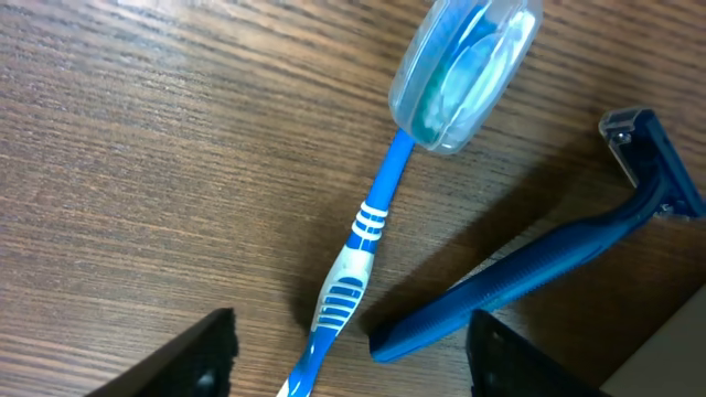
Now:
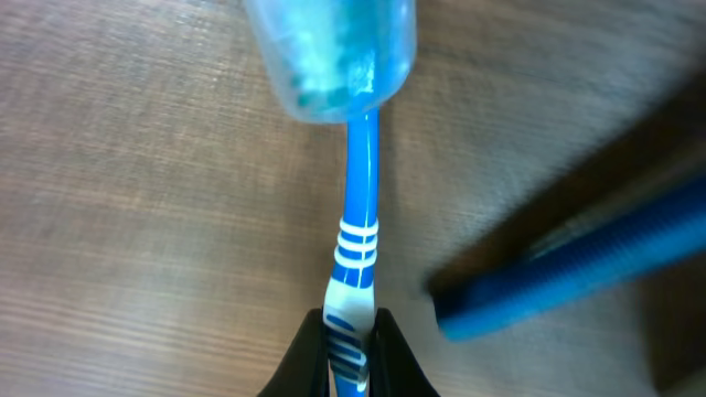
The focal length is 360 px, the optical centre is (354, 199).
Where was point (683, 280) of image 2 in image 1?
[564, 327]
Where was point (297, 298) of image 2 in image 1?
[272, 346]
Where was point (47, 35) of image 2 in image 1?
[112, 159]
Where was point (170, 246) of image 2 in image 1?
[174, 304]
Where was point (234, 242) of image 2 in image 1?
[225, 300]
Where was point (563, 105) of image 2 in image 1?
[456, 207]
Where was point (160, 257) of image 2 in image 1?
[164, 313]
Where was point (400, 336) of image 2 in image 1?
on the gripper
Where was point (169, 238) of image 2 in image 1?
[174, 297]
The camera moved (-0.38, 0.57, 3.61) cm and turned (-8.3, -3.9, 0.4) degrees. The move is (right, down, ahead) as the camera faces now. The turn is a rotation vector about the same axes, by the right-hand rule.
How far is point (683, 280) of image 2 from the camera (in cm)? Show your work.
In image 1: (564, 327)
Lens distortion: small
Without the rotation = (564, 327) rotated by (8.3, 3.9, -0.4) degrees = (590, 273)
Shift in x = 590 - 683 = -93 px
Pixels from centre = 590 - 354 = 236 px
Depth = (focal length * move right - pixels from centre * move ahead) / shift = (360 * (-0.38) - 236 * 3.61) / (-93) = (-136.8 - 851.96) / (-93) = -988.76 / (-93) = 10.6 cm
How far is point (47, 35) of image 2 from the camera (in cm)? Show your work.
In image 1: (112, 159)
Lens distortion: small
Without the rotation = (112, 159) rotated by (8.3, 3.9, -0.4) degrees = (140, 109)
Shift in x = 140 - 47 = 93 px
Pixels from centre = 140 - 354 = -214 px
Depth = (focal length * move right - pixels from centre * move ahead) / shift = (360 * (-0.38) - (-214) * 3.61) / 93 = (-136.8 - (-772.54)) / 93 = 635.74 / 93 = 6.8 cm
